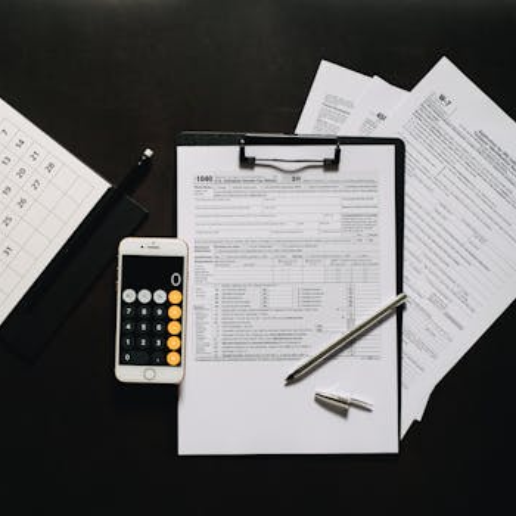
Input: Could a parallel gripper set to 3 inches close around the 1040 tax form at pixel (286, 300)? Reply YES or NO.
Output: NO.
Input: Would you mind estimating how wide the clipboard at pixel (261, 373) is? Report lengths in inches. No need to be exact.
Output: 7 inches.
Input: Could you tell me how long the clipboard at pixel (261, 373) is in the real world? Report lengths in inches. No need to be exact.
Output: 12 inches.
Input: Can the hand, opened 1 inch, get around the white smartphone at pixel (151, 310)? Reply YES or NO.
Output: NO.
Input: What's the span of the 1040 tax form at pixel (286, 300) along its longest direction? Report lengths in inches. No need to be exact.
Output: 12 inches.
